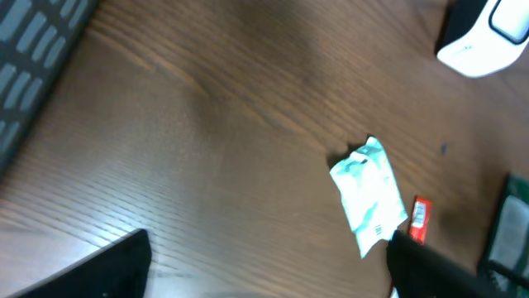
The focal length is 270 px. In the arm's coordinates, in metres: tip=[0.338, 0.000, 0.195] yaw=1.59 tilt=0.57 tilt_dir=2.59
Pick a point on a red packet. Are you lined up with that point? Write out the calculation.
Red packet: pixel (423, 204)
Going straight down, the gripper lands at: (202, 183)
Error right in the image ≈ 0.308 m
Error up in the image ≈ -0.038 m
Image right, in the arm's axes = (cos(yaw), sin(yaw)) = (cos(1.59), sin(1.59)) = (-0.019, 1.000)
Image up, in the arm's axes = (-sin(yaw), cos(yaw)) = (-1.000, -0.019)
Move = error right × image right + error up × image up = 0.308 × (-0.019, 1.000) + (-0.038) × (-1.000, -0.019) = (0.032, 0.309) m
Goal = tip + move = (0.338, 0.000) + (0.032, 0.309) = (0.370, 0.309) m
Distance to move = √(0.032² + 0.309²) = 0.311 m
Lined up (within 0.02 m)? 0.311 ≥ 0.02, so no
